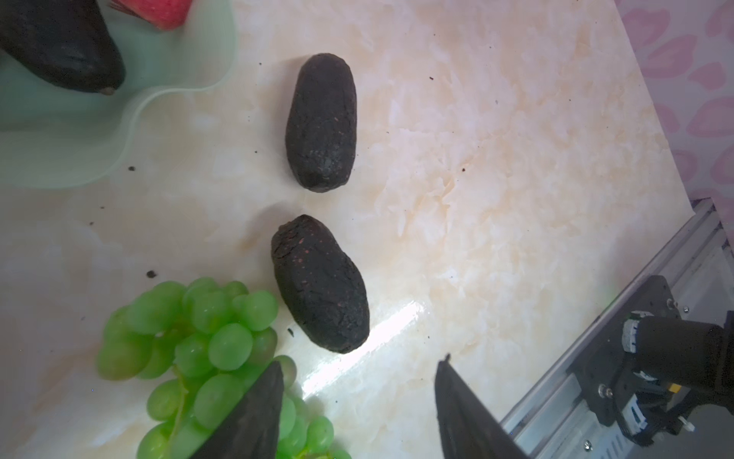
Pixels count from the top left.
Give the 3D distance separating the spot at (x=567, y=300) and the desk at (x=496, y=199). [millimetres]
137 millimetres
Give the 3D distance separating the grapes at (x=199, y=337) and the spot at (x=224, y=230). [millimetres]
76 millimetres
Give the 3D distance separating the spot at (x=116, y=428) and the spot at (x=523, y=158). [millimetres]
395 millimetres
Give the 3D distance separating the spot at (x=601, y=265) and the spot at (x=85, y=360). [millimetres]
481 millimetres
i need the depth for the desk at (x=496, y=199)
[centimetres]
26.5 centimetres
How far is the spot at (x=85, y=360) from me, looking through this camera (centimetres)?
14.7 centimetres
